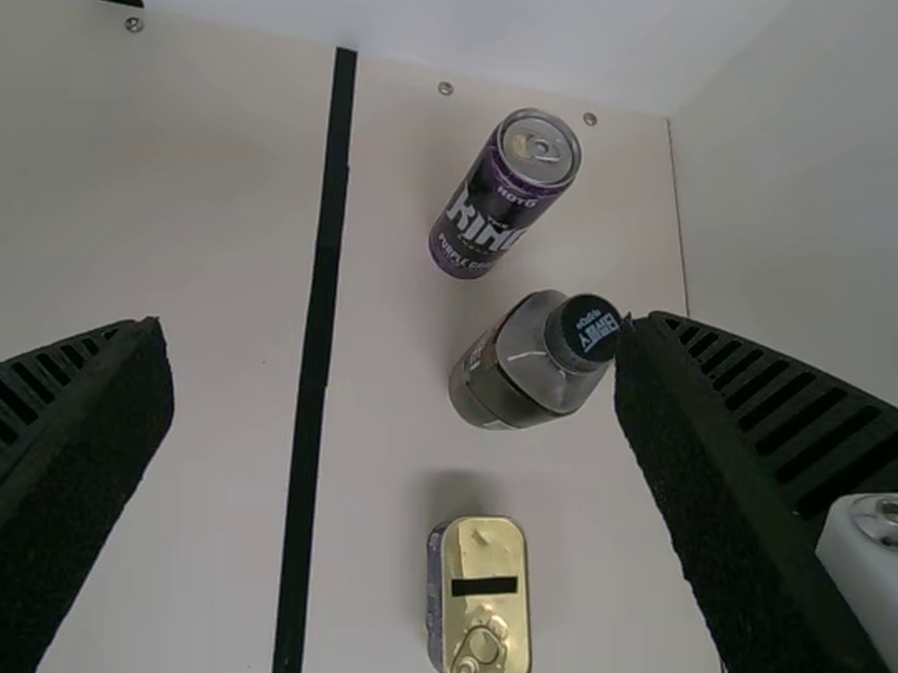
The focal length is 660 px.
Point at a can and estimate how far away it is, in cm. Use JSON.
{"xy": [506, 191], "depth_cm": 39.6}
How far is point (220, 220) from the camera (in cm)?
48.0
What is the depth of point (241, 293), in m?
0.467
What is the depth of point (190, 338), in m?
0.446
